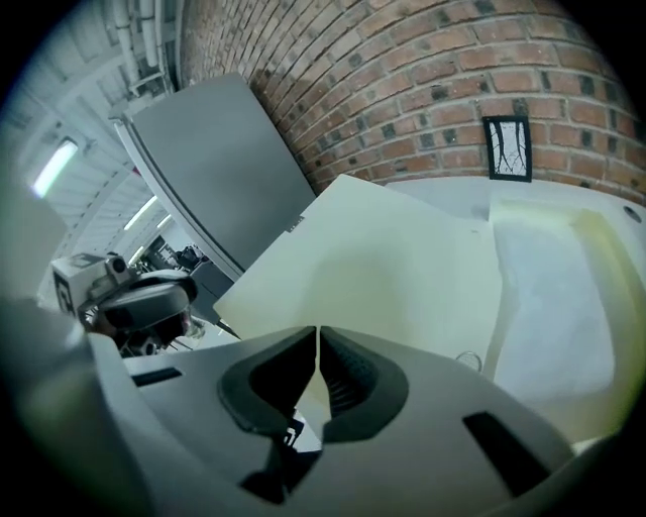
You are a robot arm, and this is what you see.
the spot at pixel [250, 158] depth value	53.0 cm.
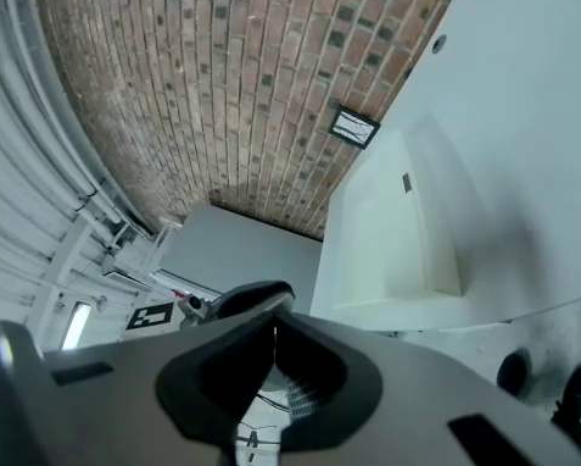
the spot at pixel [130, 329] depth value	14.2 cm.
